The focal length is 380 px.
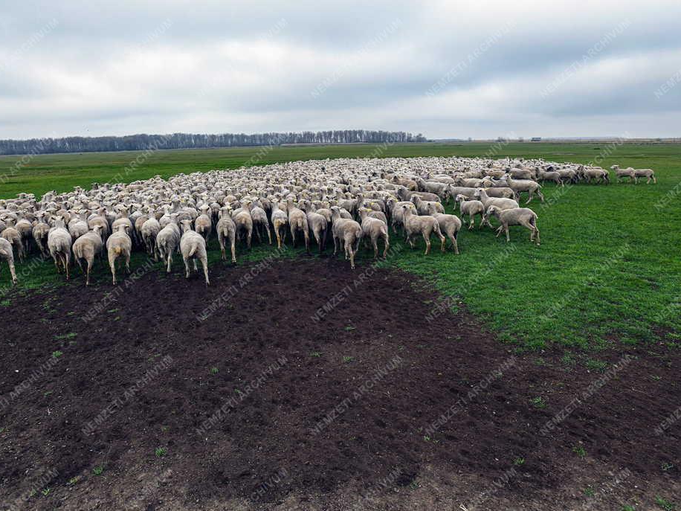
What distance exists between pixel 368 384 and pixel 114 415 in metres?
5.51

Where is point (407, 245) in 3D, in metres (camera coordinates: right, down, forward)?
(3.33, -0.48, 18.96)

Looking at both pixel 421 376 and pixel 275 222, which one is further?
pixel 275 222

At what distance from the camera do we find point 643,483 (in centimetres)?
615

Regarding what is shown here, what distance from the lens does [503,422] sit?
7562 mm

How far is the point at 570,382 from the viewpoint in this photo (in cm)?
862

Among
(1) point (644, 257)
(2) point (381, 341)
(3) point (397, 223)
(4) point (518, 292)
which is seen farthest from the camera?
(3) point (397, 223)

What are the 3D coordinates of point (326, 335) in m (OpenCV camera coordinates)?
(-0.40, 2.33, 11.11)

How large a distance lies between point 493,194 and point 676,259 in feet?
46.3

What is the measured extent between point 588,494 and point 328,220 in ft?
49.1

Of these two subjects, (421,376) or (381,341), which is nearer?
(421,376)

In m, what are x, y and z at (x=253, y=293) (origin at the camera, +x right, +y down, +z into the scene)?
(-3.26, 1.41, 14.25)

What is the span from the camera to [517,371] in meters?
9.11

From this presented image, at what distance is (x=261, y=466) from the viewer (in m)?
6.66

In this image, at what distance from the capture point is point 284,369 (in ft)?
31.4

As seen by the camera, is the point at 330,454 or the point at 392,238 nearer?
the point at 330,454

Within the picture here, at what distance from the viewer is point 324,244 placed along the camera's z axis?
18964mm

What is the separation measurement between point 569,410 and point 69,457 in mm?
9700

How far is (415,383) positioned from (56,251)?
50.8 feet

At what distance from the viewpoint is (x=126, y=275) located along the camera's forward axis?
16.2m

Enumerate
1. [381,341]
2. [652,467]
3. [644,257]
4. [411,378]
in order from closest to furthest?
[652,467] → [411,378] → [381,341] → [644,257]

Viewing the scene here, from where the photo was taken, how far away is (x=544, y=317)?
37.3 ft

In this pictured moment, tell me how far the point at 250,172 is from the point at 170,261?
30946mm
